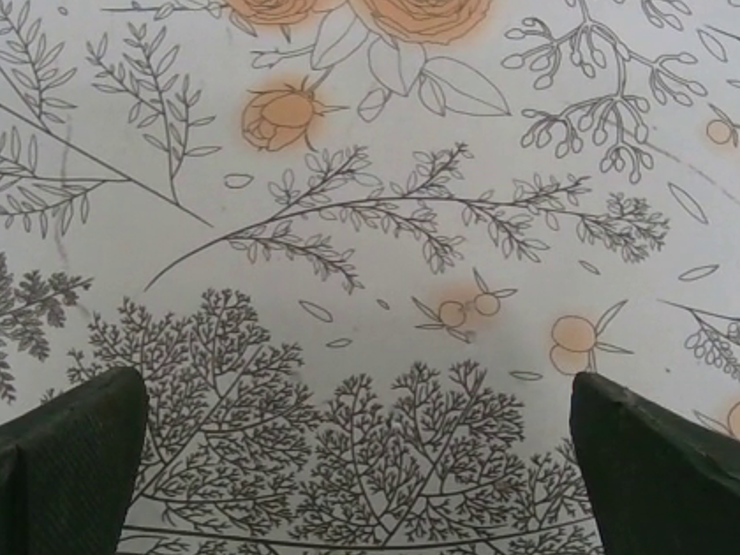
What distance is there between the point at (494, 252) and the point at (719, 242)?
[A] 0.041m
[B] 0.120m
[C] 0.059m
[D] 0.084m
[C]

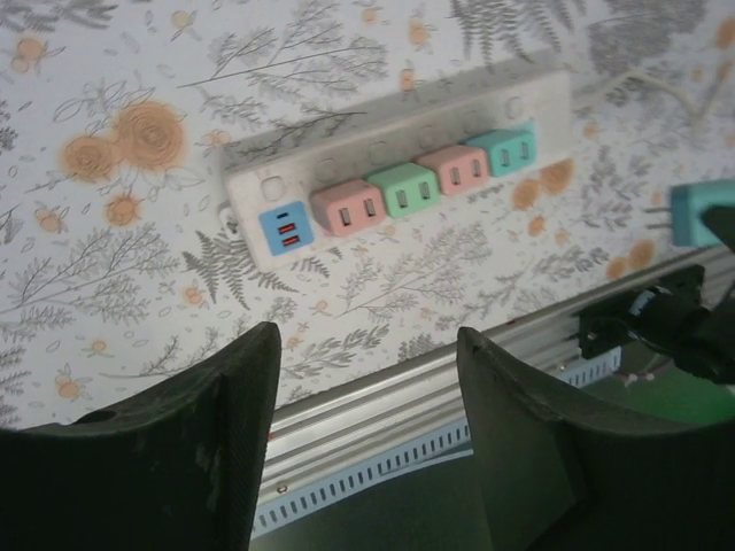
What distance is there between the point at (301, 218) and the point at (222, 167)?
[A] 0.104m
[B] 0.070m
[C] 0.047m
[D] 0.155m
[B]

